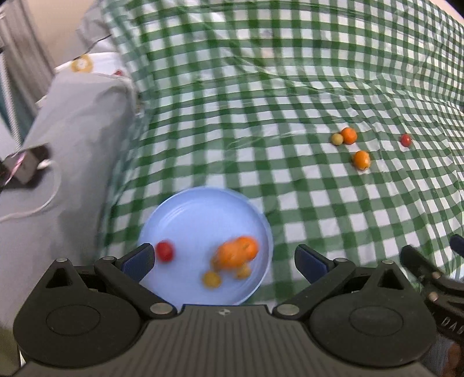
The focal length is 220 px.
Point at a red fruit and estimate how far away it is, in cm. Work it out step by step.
Position in the image: (165, 249)
Opposite edges: (164, 240), (164, 262)
Size in pixels = 262 - 240 = 22 px
Actual size: about 3.2 cm
Depth = focal length * actual size / size in pixels = 220 * 3.2 / 22 = 32.0 cm
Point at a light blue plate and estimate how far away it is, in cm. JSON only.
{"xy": [197, 219], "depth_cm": 34.0}
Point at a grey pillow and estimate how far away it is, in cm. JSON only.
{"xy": [86, 117], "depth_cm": 32.3}
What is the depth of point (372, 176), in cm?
36.3
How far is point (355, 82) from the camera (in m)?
0.502
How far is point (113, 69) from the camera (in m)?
0.424
